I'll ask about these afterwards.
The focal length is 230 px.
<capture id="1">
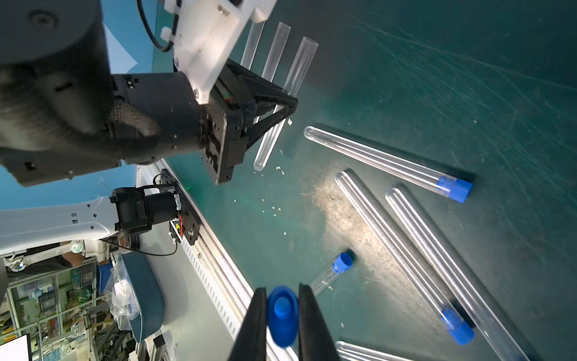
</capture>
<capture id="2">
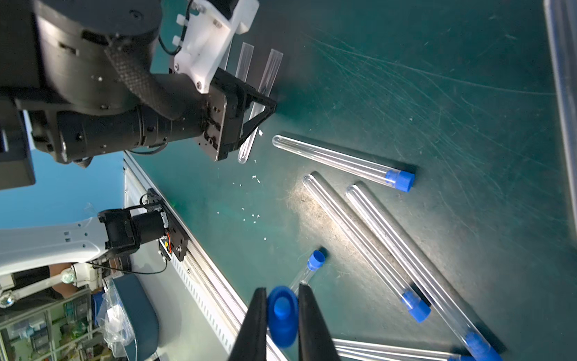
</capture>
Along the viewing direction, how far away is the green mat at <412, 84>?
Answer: 195 millimetres
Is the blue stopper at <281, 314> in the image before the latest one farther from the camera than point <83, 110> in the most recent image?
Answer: No
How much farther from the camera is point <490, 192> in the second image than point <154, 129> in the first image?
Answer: 40 millimetres
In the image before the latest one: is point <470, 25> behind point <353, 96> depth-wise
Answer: No
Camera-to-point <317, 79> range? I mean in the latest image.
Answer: 248 millimetres
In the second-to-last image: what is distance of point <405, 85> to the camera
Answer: 206 millimetres
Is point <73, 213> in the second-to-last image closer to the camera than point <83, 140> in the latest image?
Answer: No
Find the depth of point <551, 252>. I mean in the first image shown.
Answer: 163 millimetres
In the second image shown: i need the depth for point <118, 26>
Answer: 104 millimetres
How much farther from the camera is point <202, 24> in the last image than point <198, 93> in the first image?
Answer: 33 millimetres
